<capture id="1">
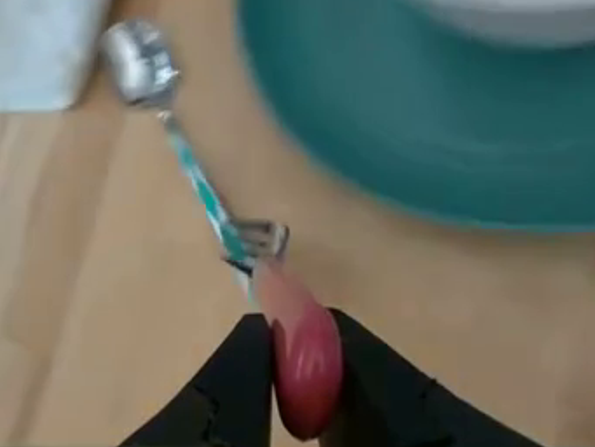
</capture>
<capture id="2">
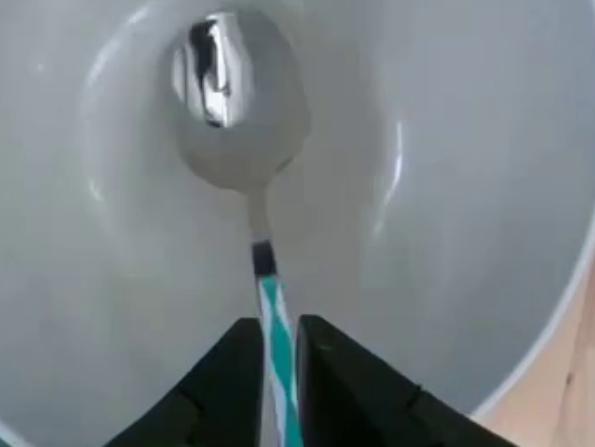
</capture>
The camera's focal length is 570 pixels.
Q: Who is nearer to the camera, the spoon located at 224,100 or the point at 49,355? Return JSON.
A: {"answer": "point at 49,355"}
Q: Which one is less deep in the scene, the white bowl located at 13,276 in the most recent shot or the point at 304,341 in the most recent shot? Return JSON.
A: {"answer": "point at 304,341 in the most recent shot"}
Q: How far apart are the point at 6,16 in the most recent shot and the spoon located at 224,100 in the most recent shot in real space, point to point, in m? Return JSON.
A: {"answer_m": 0.066}
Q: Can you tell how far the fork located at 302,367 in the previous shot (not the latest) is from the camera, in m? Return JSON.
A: {"answer_m": 0.082}
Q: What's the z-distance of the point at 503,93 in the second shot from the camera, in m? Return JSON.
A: {"answer_m": 0.149}
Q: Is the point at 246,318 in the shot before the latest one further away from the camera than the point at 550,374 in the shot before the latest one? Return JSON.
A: {"answer": false}
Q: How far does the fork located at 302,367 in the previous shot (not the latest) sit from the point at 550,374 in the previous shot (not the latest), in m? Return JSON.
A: {"answer_m": 0.167}
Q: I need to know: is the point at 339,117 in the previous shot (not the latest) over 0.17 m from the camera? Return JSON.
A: {"answer": true}
